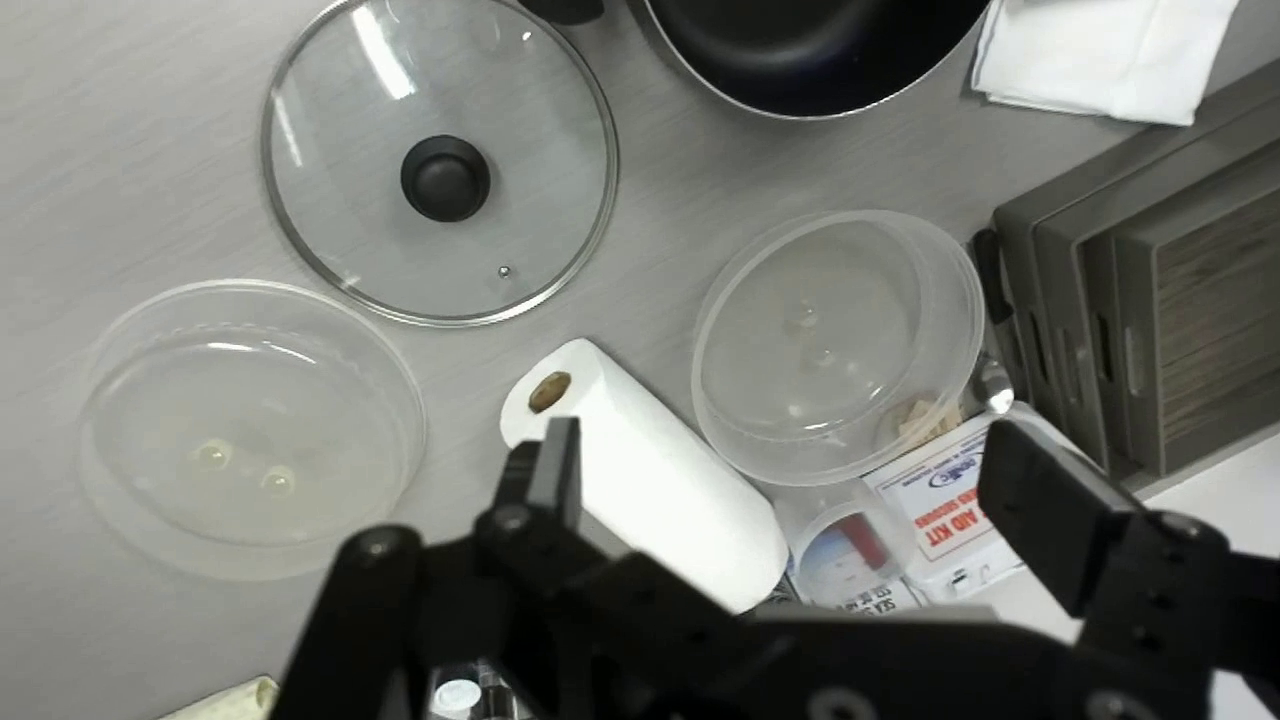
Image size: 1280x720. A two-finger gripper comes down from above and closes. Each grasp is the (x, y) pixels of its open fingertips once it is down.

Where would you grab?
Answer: [[387, 165], [504, 179]]

